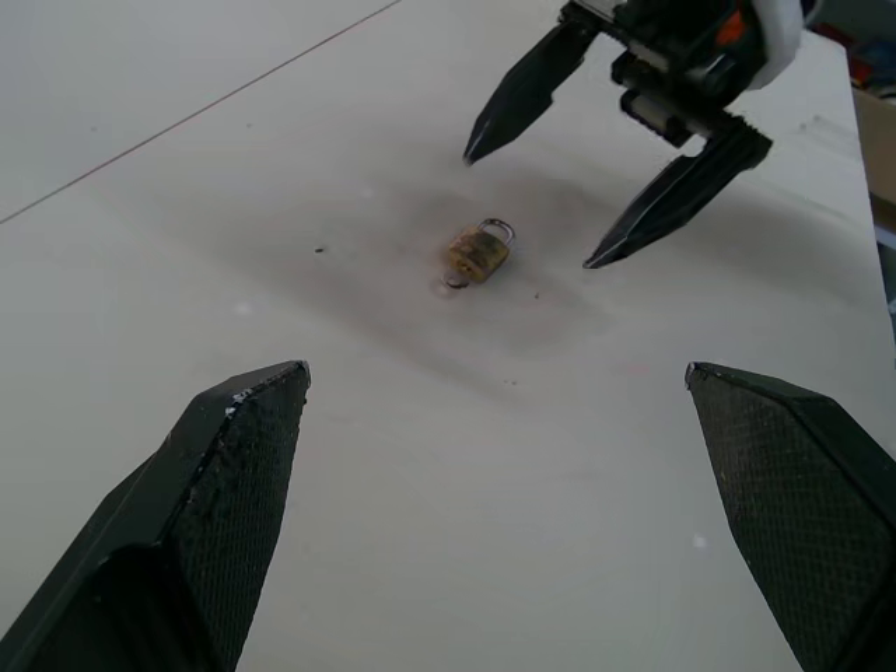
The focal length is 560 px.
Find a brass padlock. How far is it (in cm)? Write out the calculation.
Position in the image: (478, 252)
Edges: (459, 236), (495, 272)
Span in the image = √((495 − 459)² + (272 − 236)²) = 51 px
Real span ≈ 2.3 cm
Depth = focal length × real span ÷ span in the image = 560 × 2.3 ÷ 51 = 25.3 cm
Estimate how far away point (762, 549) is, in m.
0.078
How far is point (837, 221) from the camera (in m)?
0.360
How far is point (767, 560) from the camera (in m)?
0.077
